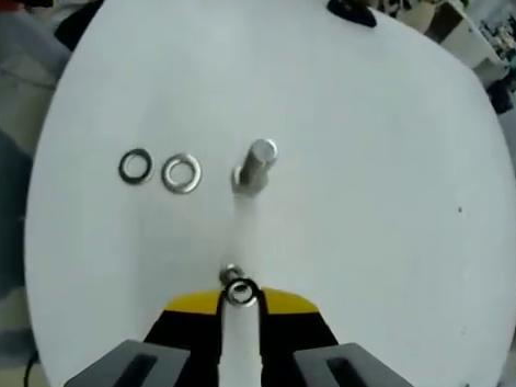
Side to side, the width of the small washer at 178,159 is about 34 millimeters.
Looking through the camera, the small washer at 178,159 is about 202 millimeters away.
